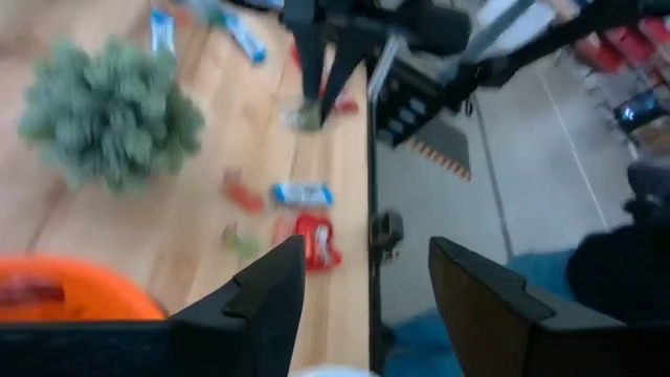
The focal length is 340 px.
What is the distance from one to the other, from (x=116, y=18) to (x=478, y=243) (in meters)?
2.154

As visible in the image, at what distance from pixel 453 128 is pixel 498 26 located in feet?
2.527

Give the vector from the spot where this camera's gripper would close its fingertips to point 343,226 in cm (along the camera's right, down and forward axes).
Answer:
(-0.1, 3.3, 39.7)

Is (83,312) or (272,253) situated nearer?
(272,253)

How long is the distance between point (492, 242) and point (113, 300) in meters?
2.355

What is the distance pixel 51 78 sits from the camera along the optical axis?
0.274m

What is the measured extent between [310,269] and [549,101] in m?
4.921

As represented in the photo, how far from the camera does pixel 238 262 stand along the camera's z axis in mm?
397

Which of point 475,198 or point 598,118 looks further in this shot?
point 598,118

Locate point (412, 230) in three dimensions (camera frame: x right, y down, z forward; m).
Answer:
(0.413, 0.215, 1.868)

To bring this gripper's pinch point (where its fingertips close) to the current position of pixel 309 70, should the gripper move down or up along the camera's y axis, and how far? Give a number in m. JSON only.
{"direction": "up", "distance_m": 0.112}

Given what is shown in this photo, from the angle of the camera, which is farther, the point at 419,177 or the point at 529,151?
the point at 529,151

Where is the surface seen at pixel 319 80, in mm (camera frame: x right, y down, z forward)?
(-14, -88, 268)

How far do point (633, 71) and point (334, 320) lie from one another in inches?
257.91

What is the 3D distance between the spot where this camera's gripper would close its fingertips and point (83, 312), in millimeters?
248

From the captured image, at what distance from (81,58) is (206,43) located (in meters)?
0.279

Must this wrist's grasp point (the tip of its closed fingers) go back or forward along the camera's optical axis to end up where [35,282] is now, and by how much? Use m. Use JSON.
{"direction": "forward", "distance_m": 0.097}

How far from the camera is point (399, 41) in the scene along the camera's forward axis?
10.15 inches

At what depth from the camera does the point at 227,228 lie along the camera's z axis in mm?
408

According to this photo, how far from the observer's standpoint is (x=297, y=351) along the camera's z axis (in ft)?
1.269

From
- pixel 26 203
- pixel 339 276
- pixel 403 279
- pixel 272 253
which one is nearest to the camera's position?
pixel 272 253

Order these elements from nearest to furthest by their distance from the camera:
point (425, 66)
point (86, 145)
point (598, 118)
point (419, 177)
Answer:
point (86, 145), point (425, 66), point (419, 177), point (598, 118)

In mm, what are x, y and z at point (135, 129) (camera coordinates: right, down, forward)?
(-168, -52, 279)

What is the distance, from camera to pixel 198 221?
39.4 centimetres

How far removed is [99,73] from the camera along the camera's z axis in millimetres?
273

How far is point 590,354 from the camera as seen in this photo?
0.155ft

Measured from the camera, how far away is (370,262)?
50.2 cm
